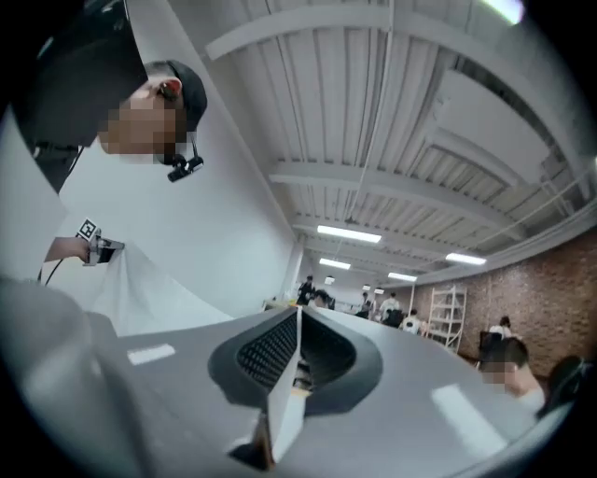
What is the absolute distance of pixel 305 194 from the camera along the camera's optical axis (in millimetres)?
2775

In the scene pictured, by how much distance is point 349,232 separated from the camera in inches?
98.18

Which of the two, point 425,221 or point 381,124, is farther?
point 425,221

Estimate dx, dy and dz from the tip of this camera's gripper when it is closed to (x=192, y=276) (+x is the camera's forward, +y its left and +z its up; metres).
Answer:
(1.142, 1.095, -0.342)

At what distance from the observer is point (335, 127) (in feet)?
4.416

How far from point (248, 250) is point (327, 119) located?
211.5 cm

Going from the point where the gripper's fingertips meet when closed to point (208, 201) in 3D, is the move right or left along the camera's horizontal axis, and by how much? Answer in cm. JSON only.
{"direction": "left", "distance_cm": 92.4}

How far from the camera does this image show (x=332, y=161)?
1.835 metres

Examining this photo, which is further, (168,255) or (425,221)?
(425,221)

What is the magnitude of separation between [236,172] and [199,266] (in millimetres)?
1193

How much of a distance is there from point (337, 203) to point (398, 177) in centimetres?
133.6

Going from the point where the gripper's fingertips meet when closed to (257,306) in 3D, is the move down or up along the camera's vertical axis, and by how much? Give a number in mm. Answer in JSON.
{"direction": "down", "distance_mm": 1437}

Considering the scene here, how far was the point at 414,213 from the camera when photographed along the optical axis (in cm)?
227.2

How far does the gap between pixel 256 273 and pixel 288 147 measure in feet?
7.214

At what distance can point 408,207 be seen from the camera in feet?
7.205

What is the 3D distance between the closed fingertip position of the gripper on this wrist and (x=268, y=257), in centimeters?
296.4

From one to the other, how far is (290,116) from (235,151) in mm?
774

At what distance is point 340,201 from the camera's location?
105.59 inches

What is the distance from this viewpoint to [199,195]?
3.835ft

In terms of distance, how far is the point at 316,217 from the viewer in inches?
140.16

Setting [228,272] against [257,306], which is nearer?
[228,272]

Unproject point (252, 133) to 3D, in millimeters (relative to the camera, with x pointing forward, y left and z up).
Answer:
(1451, 562, 1304)

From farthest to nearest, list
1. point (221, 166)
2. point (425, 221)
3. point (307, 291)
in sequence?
point (307, 291) → point (425, 221) → point (221, 166)

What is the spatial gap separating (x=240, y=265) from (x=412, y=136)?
2823 mm

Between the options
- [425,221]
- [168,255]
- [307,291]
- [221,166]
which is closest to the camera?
[168,255]

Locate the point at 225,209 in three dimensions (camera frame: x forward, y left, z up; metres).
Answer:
(1.556, 0.868, 0.351)

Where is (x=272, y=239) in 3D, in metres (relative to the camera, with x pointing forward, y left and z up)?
(3.044, 0.551, -0.010)
